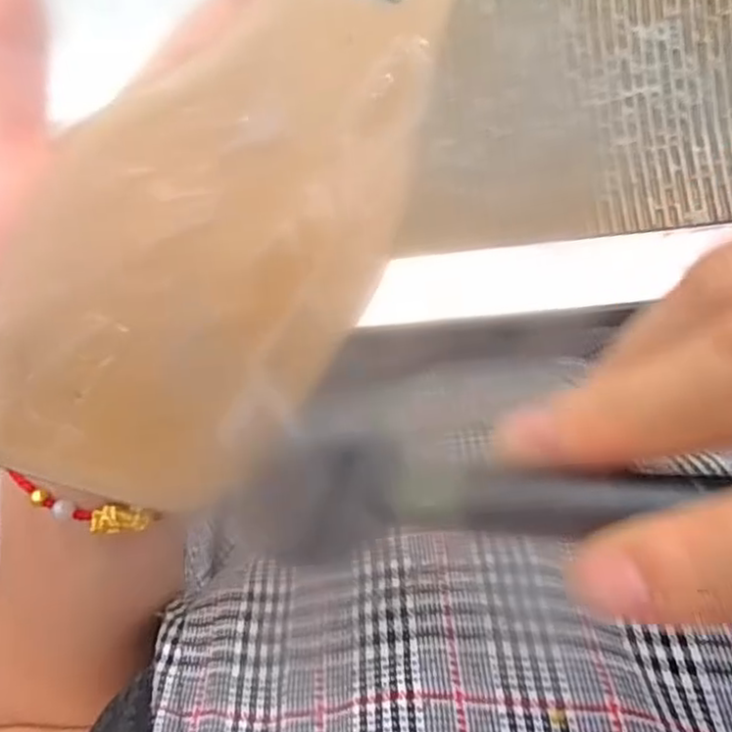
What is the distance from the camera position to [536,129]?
0.409m

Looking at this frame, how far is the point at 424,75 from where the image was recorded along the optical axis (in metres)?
0.154

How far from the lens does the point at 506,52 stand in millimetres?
406

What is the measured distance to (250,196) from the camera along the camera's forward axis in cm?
14.8

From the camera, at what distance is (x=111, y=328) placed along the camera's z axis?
0.484 ft

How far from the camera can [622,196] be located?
1.333ft

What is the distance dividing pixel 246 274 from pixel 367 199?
0.034 metres

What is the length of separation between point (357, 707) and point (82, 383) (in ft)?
0.360

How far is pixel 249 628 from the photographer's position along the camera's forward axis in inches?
8.14

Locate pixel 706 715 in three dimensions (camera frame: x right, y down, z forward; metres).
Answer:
(0.083, 0.085, 0.176)

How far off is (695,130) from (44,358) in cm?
40.4

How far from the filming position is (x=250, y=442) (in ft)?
0.510

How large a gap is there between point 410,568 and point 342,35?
0.150 m

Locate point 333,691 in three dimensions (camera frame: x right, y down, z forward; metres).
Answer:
(-0.010, 0.087, 0.186)

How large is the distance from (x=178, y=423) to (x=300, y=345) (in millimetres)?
34

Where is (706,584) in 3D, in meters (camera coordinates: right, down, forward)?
(0.048, 0.031, 0.101)

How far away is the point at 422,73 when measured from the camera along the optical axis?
0.154 m

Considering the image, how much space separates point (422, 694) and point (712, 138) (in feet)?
1.234
